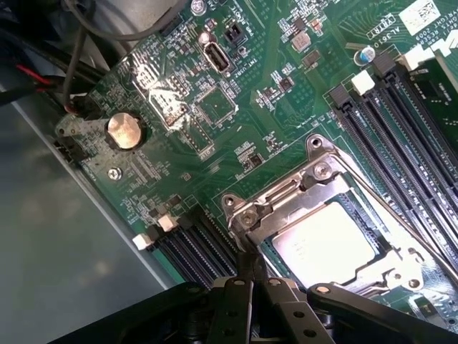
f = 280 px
1. Drag the cpu horizontally toward the nearest side edge of the frame. Which of its sides is at the back, left or right?
left
2. If the left and right halves of the photo were swapped, would the cpu end up in the left half?
yes
